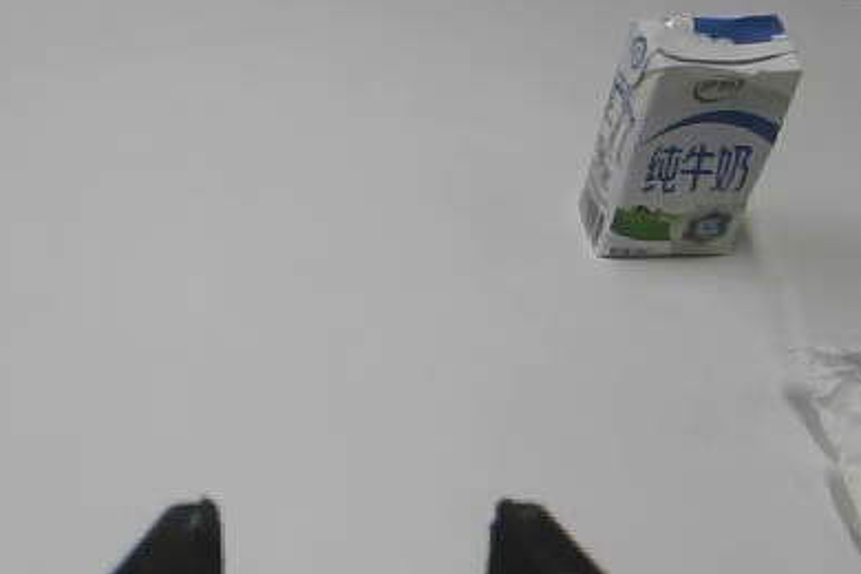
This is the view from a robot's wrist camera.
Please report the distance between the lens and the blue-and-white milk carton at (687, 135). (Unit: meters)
It's 0.468 meters away.
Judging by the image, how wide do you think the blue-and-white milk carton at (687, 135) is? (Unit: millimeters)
The blue-and-white milk carton at (687, 135): about 74 millimeters.
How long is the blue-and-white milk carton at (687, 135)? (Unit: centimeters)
About 11.5 centimeters, I think.
